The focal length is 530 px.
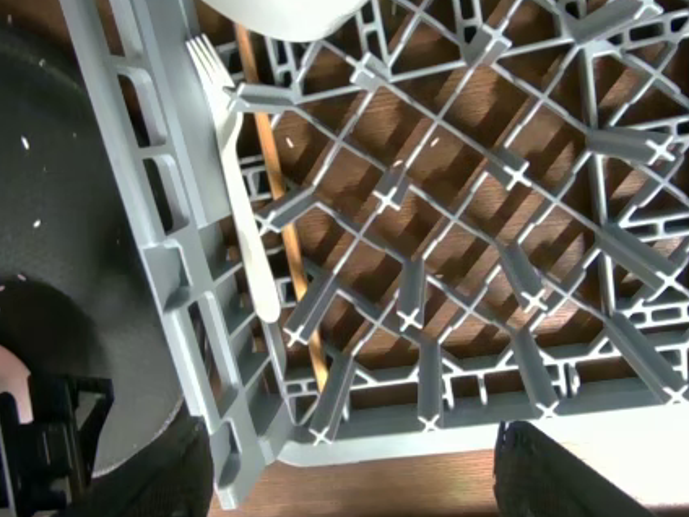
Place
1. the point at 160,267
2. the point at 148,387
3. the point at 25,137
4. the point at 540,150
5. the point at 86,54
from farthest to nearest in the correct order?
the point at 148,387 > the point at 25,137 > the point at 540,150 > the point at 160,267 > the point at 86,54

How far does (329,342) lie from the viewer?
33.3 centimetres

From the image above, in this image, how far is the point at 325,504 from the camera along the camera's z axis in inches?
14.83

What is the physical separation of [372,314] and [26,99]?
24.9 centimetres

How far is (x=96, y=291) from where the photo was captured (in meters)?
0.35

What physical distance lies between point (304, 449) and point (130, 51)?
0.799ft

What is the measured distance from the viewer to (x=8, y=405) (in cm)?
24.4

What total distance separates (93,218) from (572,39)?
297 mm

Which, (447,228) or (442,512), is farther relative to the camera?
(442,512)

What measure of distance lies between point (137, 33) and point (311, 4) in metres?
0.11

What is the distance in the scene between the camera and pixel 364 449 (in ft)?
1.06

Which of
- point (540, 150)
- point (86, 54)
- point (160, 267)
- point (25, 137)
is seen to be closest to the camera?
point (86, 54)

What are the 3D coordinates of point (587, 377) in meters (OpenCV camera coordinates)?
(0.147, 0.072, 0.314)

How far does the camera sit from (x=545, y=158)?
0.944 feet

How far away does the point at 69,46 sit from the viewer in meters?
0.31

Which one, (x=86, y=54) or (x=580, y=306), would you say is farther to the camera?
(x=580, y=306)

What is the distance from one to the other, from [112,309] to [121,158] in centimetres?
16.3

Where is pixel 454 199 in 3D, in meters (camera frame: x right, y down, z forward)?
(0.063, -0.034, 0.302)

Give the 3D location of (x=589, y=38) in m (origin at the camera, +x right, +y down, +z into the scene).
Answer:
(0.113, -0.102, 0.240)

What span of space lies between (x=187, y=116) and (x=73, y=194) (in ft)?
0.38

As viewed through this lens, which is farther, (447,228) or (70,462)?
(447,228)

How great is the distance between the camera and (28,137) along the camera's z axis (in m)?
0.33

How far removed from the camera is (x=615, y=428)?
0.30m
